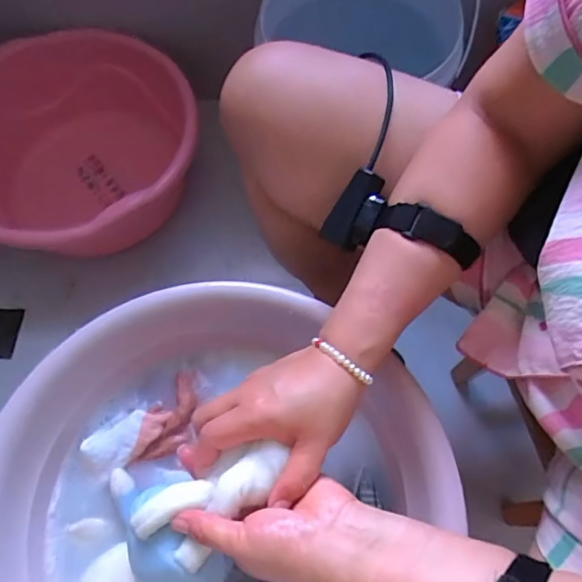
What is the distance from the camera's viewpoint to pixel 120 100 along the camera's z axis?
1123mm

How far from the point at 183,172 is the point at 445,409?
0.639 meters

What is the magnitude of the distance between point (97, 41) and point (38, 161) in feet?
1.119

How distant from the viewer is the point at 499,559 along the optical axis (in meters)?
0.299

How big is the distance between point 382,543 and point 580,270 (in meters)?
0.205

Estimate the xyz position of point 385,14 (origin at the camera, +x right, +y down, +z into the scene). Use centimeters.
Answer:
(18.5, -54.2, 96.3)

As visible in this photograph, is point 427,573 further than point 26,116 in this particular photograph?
No

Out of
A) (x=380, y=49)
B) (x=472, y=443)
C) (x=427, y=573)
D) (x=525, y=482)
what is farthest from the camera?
(x=380, y=49)

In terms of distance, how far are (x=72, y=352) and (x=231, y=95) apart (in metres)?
0.288

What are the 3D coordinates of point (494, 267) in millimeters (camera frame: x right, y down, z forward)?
(186, -21, 451)

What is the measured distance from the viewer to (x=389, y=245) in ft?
1.254

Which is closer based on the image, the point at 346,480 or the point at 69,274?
the point at 346,480

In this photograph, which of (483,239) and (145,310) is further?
(145,310)

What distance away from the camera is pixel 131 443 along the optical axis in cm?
48.0

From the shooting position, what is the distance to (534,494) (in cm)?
75.4

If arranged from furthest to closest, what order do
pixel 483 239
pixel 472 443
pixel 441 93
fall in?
1. pixel 472 443
2. pixel 441 93
3. pixel 483 239

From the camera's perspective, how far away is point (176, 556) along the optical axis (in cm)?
35.5

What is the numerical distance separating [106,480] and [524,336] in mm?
407

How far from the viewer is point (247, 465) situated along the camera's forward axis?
360 mm

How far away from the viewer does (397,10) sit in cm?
96.8

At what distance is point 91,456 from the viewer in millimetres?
475

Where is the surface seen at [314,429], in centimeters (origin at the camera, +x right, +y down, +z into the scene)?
(1.7, 10.0, 35.5)

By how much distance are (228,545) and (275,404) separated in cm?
10.0
